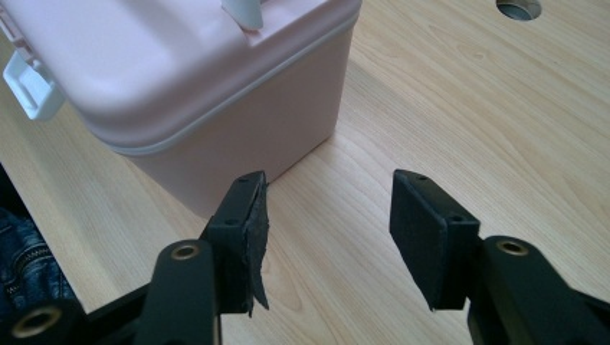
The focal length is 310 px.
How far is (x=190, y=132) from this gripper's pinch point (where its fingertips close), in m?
0.072

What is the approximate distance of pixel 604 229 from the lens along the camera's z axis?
0.821ft

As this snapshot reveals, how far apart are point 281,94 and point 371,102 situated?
153mm

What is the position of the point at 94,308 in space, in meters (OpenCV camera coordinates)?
(-0.155, 0.101, 0.229)

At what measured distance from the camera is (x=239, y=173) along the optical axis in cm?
21.0

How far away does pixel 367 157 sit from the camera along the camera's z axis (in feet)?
0.914

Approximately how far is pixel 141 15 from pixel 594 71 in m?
0.410

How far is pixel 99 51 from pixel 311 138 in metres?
0.160

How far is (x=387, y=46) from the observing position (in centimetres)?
33.3

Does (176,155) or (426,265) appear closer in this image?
(426,265)

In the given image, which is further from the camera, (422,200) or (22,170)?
(22,170)

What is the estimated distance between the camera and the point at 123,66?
12.3 cm

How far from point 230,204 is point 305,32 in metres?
0.108

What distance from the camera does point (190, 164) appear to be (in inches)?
6.50

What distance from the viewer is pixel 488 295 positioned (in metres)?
0.066

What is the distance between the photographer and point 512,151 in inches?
11.01

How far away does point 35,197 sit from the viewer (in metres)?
0.266

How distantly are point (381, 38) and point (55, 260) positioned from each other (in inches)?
14.54

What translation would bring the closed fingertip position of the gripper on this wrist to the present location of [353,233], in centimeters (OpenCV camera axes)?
(3.0, 4.3, 13.8)

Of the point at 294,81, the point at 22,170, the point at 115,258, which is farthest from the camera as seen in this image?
the point at 22,170

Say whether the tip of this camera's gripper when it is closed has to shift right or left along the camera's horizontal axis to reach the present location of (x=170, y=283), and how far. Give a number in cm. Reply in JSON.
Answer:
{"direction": "left", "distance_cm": 3.4}

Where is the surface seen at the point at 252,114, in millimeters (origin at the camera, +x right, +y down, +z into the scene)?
(-28, -31, 169)

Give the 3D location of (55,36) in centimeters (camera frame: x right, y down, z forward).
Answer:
(-10.4, -5.7, 12.9)

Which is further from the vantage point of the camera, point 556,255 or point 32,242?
point 32,242

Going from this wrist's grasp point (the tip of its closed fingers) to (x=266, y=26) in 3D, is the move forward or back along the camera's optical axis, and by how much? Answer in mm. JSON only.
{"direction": "forward", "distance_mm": 31}

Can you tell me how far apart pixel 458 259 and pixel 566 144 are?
29.5 centimetres

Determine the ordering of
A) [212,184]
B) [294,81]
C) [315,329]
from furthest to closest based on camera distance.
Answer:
[315,329], [212,184], [294,81]
